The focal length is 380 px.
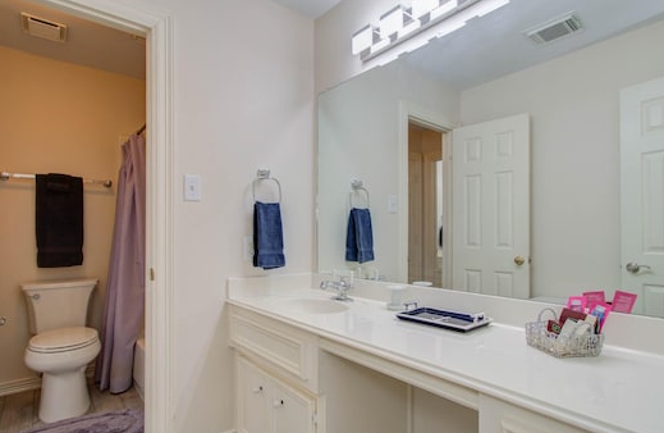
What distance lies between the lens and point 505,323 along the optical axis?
4.24ft

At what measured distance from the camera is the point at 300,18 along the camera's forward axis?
2216 millimetres

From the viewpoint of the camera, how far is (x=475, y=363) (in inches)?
36.3

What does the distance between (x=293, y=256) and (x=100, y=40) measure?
1838mm

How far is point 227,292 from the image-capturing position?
187 cm

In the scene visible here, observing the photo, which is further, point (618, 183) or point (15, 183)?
point (15, 183)

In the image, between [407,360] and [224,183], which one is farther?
[224,183]

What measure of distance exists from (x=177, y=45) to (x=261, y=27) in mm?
495

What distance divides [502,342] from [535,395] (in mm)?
370

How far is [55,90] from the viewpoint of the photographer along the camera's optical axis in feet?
9.03

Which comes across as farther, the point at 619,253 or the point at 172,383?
the point at 172,383

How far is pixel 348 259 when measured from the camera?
2.05m

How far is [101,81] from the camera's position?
293 centimetres

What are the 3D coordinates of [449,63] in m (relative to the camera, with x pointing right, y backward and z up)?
(0.49, -1.59, 0.63)

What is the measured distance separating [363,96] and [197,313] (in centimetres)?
136

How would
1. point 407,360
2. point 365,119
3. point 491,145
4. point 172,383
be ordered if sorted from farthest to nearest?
point 365,119 → point 172,383 → point 491,145 → point 407,360

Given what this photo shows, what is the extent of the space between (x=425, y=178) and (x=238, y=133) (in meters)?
0.95

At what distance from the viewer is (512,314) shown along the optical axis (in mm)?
1280

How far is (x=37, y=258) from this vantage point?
8.51ft

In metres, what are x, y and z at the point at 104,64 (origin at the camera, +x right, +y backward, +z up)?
(-1.64, -2.82, 1.09)

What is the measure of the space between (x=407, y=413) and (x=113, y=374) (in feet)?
6.59

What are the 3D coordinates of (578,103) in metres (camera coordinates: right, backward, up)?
(0.79, -1.21, 0.36)

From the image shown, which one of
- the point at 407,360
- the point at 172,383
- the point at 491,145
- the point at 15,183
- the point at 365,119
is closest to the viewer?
the point at 407,360
